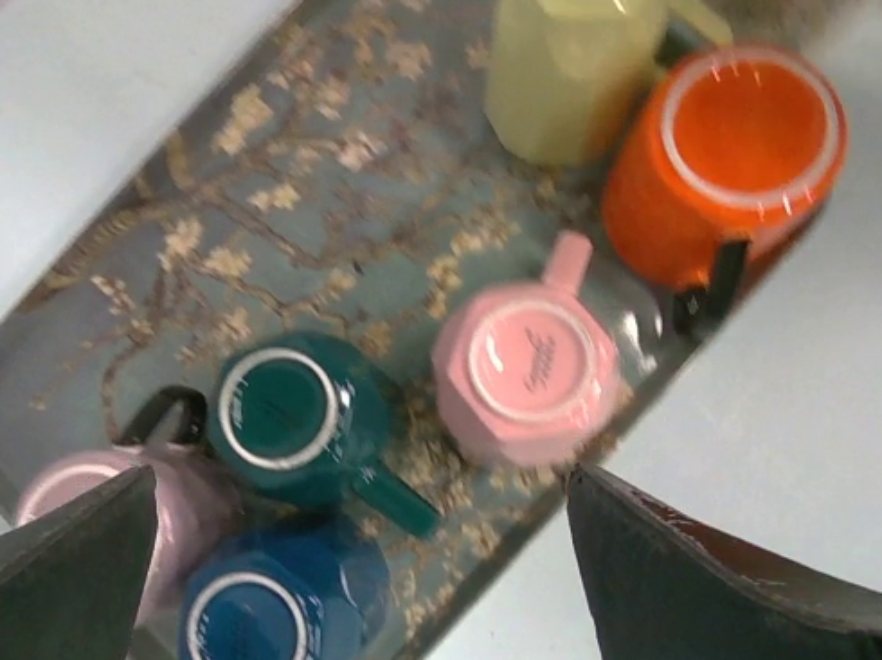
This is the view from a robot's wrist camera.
Viewing this photo on a small screen that starts at the top and scrolls down, which of the handle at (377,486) or the orange mug at (733,150) comes into view first?
(A) the handle
(B) the orange mug

B

Counting objects from the left edge of the photo, would the handle be counted before the orange mug at (733,150)?
(A) yes
(B) no

A

In image coordinates where x increases rightward, what sign, negative or positive, does the horizontal displacement from the teal mug at (305,418) to the pink mug at (526,364) have?
(A) negative
(B) positive

B

A sideways reach starts at the orange mug at (733,150) and ends at the pink mug at (526,364). Which image direction is that, left or right?
(A) right
(B) left

B

